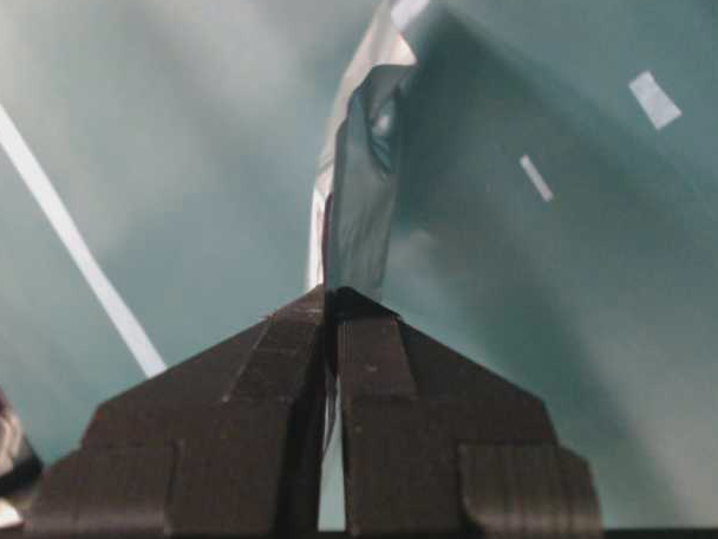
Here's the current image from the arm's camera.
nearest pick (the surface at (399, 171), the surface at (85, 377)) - The surface at (399, 171).
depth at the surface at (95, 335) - 403 mm.
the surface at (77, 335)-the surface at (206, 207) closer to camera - The surface at (206, 207).
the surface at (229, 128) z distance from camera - 340 mm.
